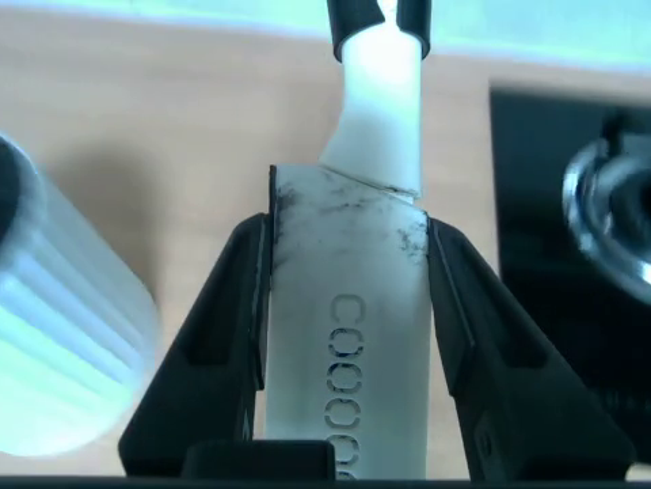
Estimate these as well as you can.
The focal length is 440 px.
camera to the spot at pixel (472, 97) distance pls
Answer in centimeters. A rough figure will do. 58 cm
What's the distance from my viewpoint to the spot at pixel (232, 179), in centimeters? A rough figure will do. 51 cm
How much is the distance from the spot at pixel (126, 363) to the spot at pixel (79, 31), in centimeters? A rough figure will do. 55 cm
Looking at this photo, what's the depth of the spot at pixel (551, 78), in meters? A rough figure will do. 0.58 m
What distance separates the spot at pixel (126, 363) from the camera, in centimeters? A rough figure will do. 35 cm
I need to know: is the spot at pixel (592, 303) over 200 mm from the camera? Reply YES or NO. YES
